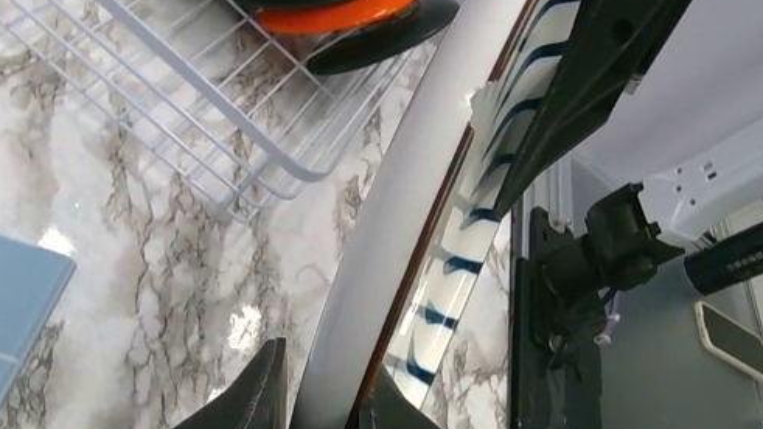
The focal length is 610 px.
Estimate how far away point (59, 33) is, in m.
0.446
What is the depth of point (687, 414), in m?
0.762
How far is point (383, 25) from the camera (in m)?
0.526
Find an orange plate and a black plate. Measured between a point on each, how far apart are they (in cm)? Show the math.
Orange plate: at (372, 6), depth ≈ 51.2 cm
Black plate: at (431, 14), depth ≈ 52.7 cm
Difference in the image plane ≈ 5.2 cm
Depth difference = 52.7 - 51.2 = 1.5 cm
Straight-line distance = sqrt(difference in the image plane^2 + depth difference^2) = sqrt(5.2^2 + 1.5^2) = 5.4 cm
